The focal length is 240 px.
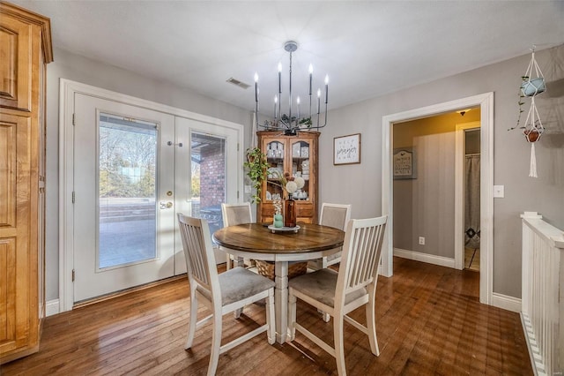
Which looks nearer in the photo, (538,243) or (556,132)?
(538,243)

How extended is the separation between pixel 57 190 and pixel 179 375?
1867 millimetres

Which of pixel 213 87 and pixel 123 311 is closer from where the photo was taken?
pixel 123 311

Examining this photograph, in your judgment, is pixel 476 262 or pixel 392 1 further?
pixel 476 262

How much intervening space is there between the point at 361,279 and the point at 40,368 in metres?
2.07

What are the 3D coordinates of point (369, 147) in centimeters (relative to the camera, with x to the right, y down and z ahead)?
(119, -54, 321)

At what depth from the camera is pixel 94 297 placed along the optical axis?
2281 millimetres

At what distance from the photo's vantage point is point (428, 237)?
3.52 meters

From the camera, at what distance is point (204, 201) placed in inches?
122

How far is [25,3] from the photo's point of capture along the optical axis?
157cm

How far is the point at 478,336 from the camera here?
70.3 inches

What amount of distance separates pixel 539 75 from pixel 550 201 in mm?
1098

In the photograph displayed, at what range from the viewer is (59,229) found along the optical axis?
2.08 m

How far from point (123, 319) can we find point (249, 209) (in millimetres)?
1519

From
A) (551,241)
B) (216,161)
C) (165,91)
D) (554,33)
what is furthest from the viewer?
(216,161)

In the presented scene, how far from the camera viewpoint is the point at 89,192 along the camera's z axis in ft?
7.35

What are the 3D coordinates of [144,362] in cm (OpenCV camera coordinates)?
(-89, 112, 152)

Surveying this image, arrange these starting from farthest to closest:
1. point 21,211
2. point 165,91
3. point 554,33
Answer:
1. point 165,91
2. point 554,33
3. point 21,211

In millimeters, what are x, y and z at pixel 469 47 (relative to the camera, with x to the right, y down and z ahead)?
(1597, -1199, 2012)

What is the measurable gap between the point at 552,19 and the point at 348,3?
150cm

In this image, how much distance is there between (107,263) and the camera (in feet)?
7.77

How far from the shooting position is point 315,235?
1895mm

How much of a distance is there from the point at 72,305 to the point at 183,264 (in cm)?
105
